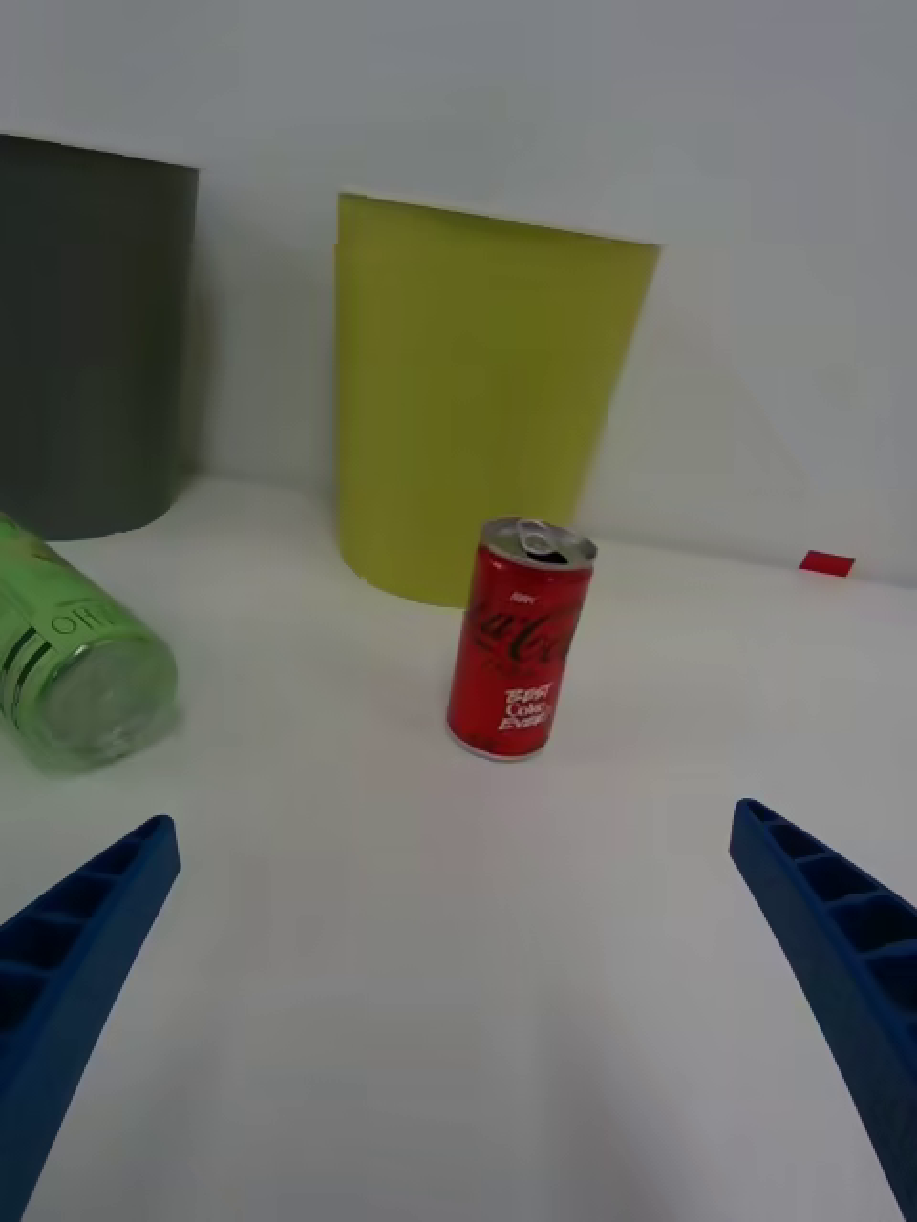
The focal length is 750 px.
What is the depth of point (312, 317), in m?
0.565
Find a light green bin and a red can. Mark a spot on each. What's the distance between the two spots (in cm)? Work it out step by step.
Light green bin: pixel (484, 392), depth ≈ 41.4 cm
Red can: pixel (516, 640), depth ≈ 32.2 cm
Gap in the image plane ≈ 13.4 cm
Depth gap = 41.4 − 32.2 = 9.2 cm
Distance = √(gap in the image plane² + depth gap²) = √(13.4² + 9.2²) = 16.3 cm
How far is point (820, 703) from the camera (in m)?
0.450
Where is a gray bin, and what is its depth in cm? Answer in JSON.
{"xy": [90, 335], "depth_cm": 43.1}
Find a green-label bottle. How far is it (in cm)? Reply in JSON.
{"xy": [73, 657], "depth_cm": 27.7}
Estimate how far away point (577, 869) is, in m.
0.303
